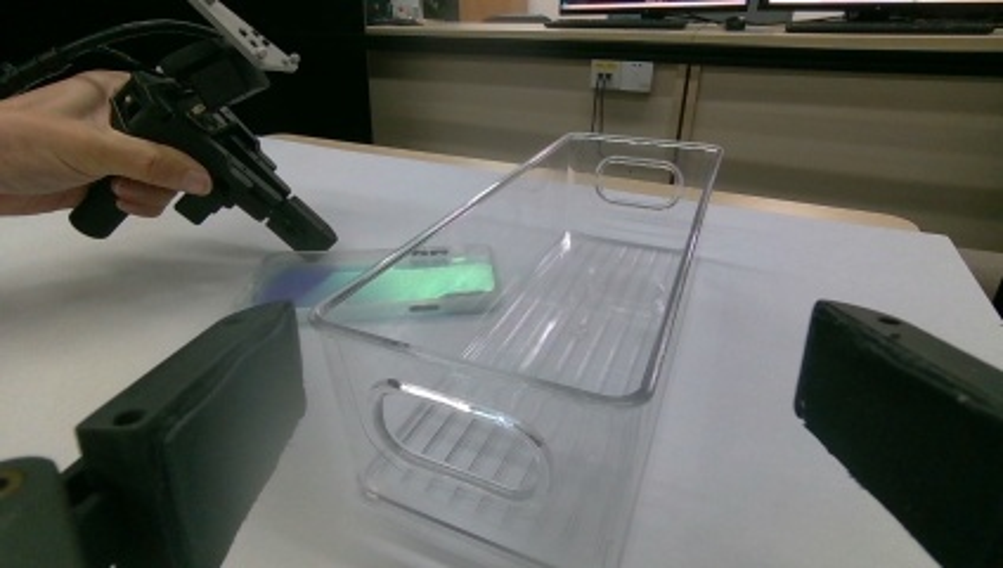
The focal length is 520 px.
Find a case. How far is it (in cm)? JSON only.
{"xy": [500, 396], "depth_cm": 12.9}
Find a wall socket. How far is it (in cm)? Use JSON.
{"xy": [628, 76], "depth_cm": 139.4}
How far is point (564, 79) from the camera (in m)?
1.461
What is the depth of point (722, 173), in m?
1.438
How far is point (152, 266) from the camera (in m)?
0.338
